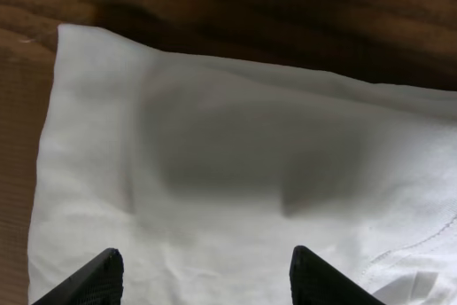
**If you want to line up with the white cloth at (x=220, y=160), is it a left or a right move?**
Confirmed: right.

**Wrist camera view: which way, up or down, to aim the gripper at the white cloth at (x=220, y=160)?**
It's up.

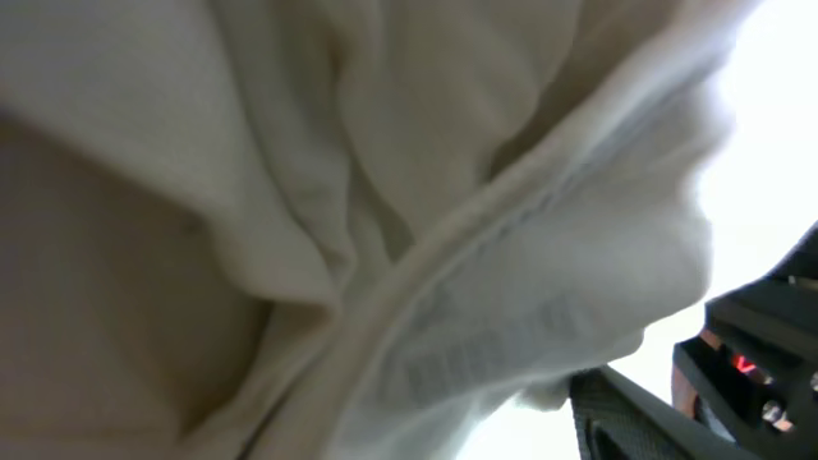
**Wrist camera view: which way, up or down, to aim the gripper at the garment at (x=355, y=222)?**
It's up.

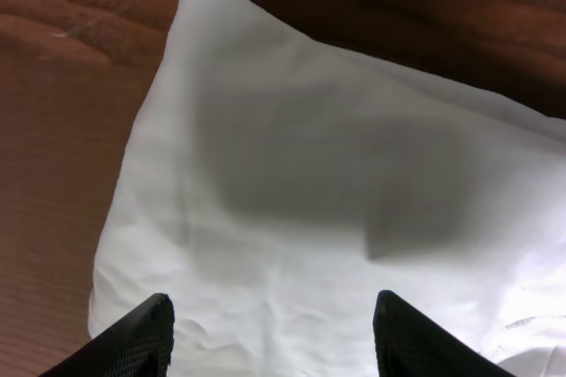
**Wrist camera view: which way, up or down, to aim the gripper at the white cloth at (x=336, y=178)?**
It's up.

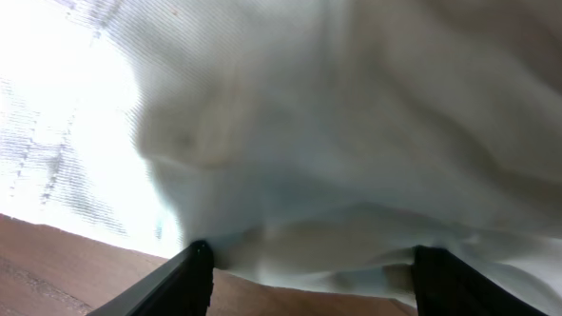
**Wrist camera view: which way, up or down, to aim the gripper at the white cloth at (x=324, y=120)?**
It's up.

